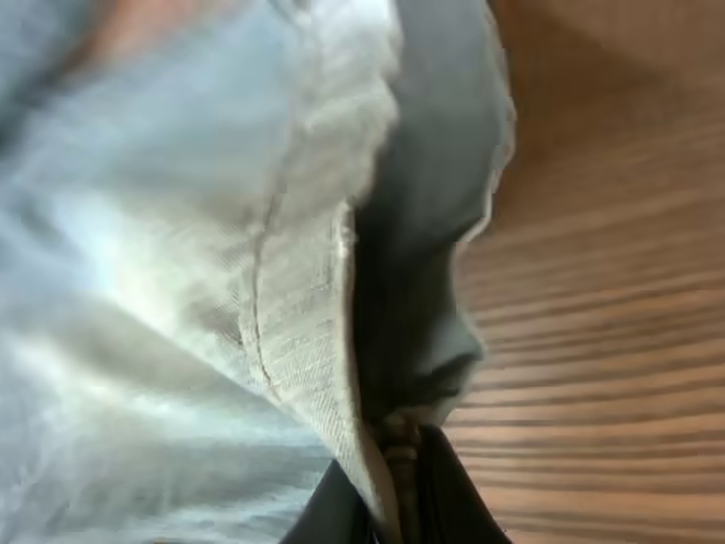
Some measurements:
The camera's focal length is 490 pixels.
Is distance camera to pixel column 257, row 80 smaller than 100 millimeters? no
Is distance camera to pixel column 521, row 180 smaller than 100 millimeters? no
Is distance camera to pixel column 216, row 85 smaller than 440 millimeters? yes
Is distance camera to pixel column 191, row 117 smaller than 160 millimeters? no
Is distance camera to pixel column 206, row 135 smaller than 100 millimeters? no
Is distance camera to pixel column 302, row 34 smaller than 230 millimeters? yes
